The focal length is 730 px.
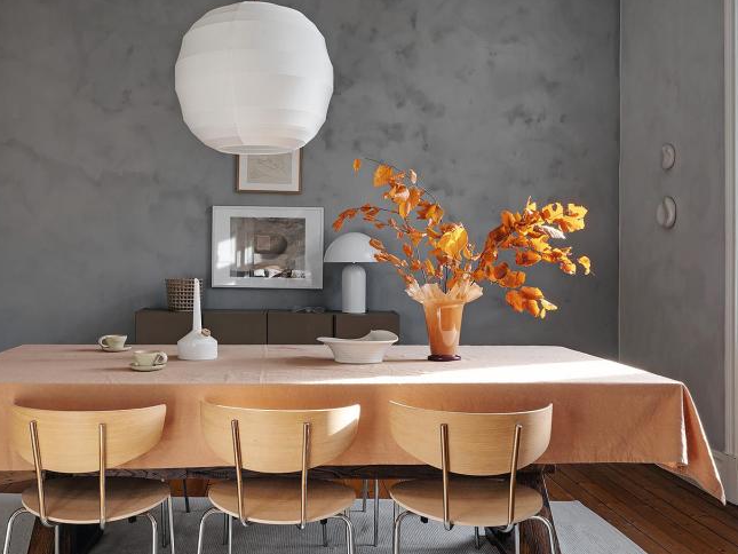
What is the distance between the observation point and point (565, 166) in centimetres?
512

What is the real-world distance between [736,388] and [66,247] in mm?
4061

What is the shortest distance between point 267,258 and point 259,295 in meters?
0.26

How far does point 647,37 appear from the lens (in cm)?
472

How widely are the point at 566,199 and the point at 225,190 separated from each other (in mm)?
2324

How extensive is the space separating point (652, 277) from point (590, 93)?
135 cm

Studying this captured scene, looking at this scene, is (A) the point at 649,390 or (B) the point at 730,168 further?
(B) the point at 730,168

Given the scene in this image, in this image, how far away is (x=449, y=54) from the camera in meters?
5.03

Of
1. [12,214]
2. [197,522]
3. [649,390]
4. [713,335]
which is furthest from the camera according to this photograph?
[12,214]

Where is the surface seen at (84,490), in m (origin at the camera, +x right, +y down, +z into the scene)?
(-0.95, 0.71, 2.38)

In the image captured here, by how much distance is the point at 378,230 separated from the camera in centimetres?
497

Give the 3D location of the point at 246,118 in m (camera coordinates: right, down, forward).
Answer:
(-0.42, -0.54, 2.46)

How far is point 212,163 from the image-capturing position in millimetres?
4893

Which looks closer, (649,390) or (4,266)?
(649,390)

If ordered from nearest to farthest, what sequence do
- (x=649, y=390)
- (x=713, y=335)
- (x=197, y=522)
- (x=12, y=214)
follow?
(x=649, y=390) < (x=197, y=522) < (x=713, y=335) < (x=12, y=214)

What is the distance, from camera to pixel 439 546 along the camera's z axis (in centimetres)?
318

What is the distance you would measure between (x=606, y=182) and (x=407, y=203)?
2757 mm

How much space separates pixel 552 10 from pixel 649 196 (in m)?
1.44

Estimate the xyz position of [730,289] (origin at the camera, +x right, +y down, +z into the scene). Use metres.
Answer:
(1.78, 0.06, 3.83)

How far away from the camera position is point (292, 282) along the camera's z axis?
4.94 metres

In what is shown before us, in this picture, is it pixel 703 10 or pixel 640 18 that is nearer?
pixel 703 10

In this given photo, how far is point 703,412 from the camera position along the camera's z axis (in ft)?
13.5

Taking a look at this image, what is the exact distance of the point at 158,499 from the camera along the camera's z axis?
231 centimetres
